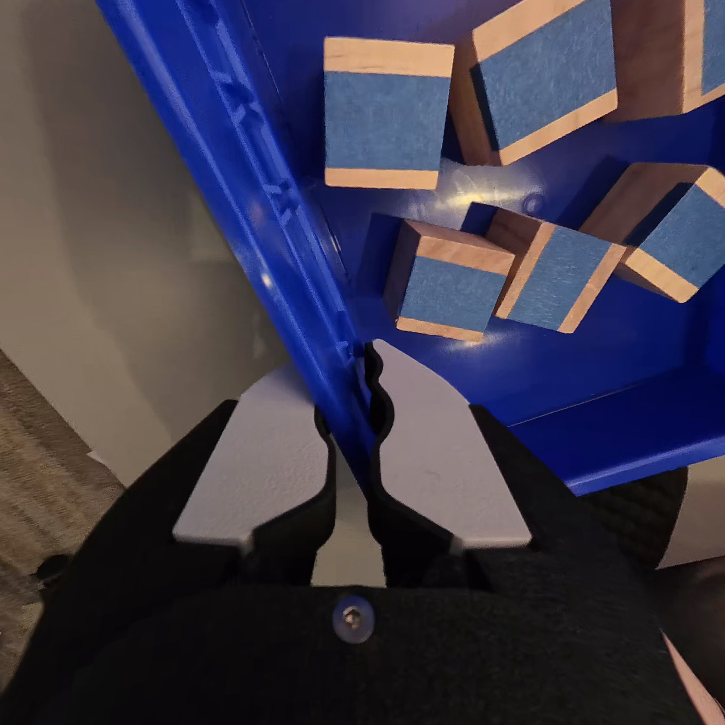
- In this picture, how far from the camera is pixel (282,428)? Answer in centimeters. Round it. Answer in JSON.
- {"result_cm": 9}
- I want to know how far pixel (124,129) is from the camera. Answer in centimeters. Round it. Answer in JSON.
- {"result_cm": 14}
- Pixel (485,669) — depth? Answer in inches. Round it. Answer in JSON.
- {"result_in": 2}
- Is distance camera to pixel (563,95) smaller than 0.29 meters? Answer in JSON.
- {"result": true}
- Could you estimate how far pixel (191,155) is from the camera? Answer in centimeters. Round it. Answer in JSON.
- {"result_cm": 7}
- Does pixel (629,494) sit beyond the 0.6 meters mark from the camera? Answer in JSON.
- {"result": false}
